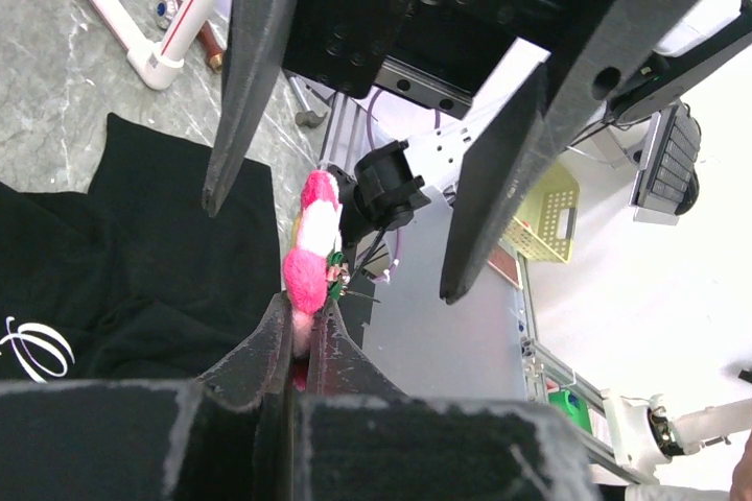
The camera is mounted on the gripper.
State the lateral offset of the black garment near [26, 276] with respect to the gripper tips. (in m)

0.226 meters to the left

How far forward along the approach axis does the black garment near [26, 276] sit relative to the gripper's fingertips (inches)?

4.7 inches

